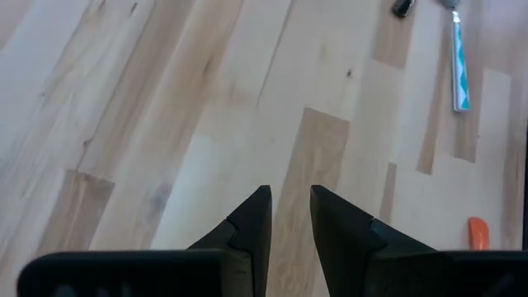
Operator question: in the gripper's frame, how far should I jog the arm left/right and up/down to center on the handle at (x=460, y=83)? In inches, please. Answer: right 8 inches, up 1 inch
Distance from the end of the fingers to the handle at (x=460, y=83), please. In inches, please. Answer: 11 inches
